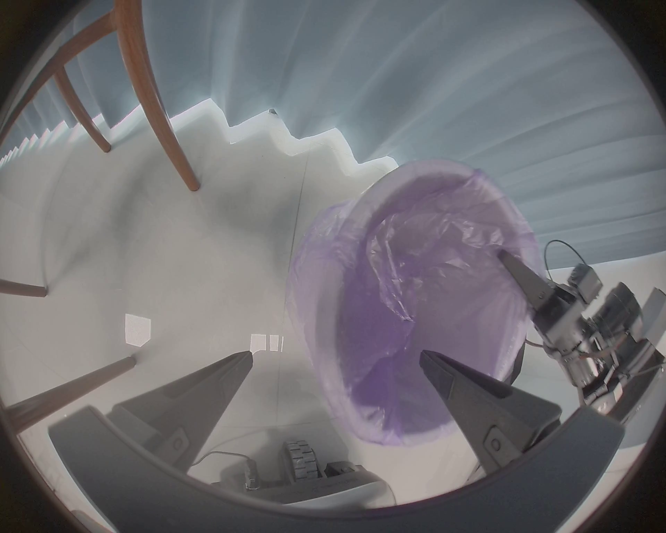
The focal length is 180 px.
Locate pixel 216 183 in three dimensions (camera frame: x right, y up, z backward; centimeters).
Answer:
(-28.2, 20.5, -36.8)

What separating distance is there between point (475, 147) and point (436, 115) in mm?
138

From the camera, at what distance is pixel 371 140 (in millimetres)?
429

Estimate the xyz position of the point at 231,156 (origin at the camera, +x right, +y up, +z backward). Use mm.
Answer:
(-264, 289, -388)

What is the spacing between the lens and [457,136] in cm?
37.5

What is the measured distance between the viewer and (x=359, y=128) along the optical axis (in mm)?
429

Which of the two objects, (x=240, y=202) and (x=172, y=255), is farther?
(x=240, y=202)

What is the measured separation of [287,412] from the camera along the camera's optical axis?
364 millimetres

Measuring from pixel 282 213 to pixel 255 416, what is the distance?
50.3 cm

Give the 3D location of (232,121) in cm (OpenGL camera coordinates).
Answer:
(-25.9, 37.8, -34.8)

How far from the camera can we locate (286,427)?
355 mm

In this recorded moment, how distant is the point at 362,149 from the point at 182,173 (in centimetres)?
46.6

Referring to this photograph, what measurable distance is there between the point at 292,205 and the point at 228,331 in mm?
335

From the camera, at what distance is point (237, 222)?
1.256 feet

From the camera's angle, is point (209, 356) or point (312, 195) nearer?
point (209, 356)

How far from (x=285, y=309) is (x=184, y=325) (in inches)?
9.03

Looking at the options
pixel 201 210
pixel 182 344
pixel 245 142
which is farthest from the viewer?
pixel 245 142

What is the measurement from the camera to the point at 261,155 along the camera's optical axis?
1.386 feet

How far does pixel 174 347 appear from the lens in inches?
11.36

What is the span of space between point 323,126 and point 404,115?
9.02 inches

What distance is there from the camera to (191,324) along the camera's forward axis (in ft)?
1.029

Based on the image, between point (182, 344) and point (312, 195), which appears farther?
point (312, 195)

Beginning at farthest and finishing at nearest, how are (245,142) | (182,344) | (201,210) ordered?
(245,142), (201,210), (182,344)
